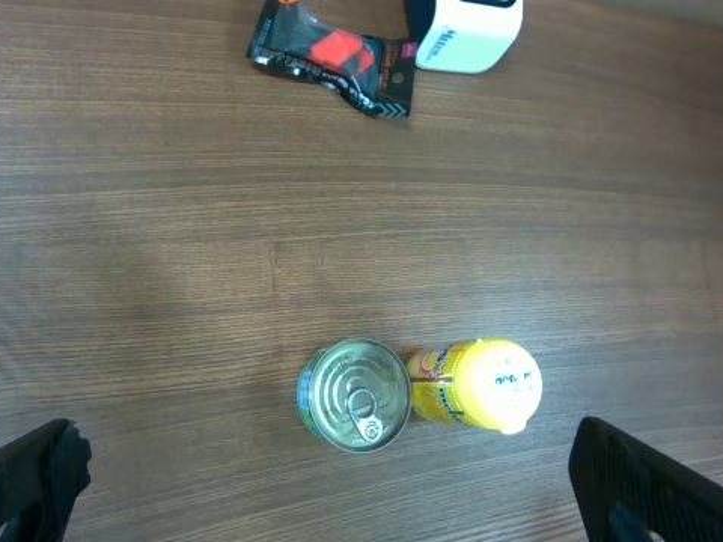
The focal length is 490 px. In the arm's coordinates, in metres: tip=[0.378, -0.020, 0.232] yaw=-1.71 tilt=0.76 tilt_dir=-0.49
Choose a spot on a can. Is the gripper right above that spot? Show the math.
Can: at (354, 381)
Spot straight below the gripper: (205, 408)
Offset right in the picture: about 0.093 m
Offset up in the picture: about 0.018 m
Picture right, in the arm's axes = (cos(yaw), sin(yaw)) = (cos(-1.71), sin(-1.71)) = (-0.139, -0.990)
Picture up, in the arm's axes = (-sin(yaw), cos(yaw)) = (0.990, -0.139)
Move = offset right * picture right + offset up * picture up = 0.093 * (-0.139, -0.990) + 0.018 * (0.990, -0.139) = (0.005, -0.095) m
Goal = tip + move = (0.378, -0.020) + (0.005, -0.095) = (0.383, -0.115) m
Distance to move = sqrt(0.005^2 + (-0.095)^2) = 0.095 m
Lined up (within 0.02 m)? 0.095 >= 0.02, so no
